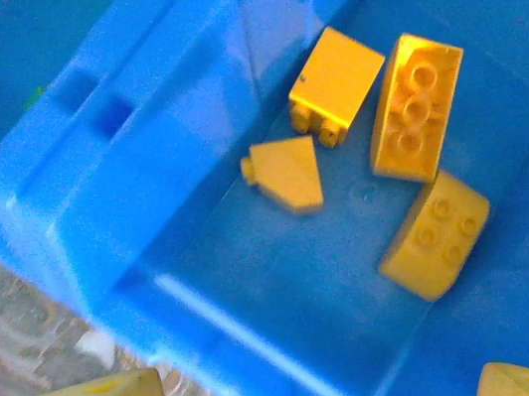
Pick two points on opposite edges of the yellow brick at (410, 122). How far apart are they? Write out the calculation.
Real size ≈ 6.3 cm
Opposite edges: (399, 177), (428, 41)
Size in the image = √((428 - 399)² + (177 - 41)²) = 139 px
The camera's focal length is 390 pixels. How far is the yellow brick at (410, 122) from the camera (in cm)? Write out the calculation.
Depth = focal length × real size / size in the image = 390 × 6.3 / 139 = 17.7 cm
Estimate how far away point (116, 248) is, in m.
0.130
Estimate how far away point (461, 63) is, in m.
0.218
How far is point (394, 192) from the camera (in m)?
0.211
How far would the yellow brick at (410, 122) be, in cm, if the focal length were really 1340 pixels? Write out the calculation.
Depth = focal length × real size / size in the image = 1340 × 6.3 / 139 = 60.7 cm
